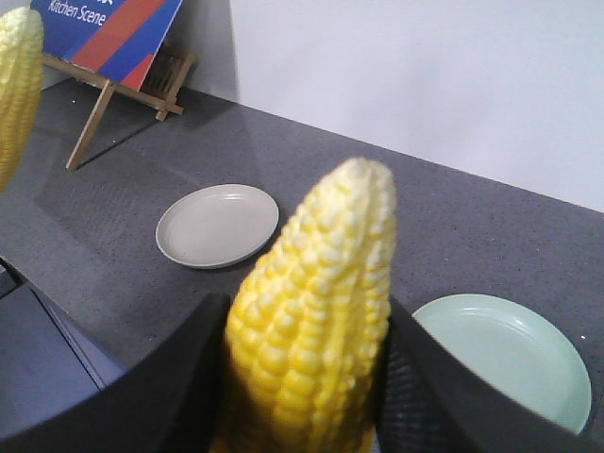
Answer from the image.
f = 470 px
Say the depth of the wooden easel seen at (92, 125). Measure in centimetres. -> Around 99.1 centimetres
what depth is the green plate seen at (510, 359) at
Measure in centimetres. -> Around 55.2 centimetres
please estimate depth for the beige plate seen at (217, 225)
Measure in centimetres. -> Around 80.8 centimetres
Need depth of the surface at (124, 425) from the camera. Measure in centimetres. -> Around 6.3 centimetres
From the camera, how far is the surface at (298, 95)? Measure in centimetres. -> Around 103.1 centimetres
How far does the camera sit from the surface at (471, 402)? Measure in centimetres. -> Around 7.4 centimetres
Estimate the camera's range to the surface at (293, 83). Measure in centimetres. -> Around 102.2 centimetres
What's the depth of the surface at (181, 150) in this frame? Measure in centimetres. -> Around 102.2 centimetres
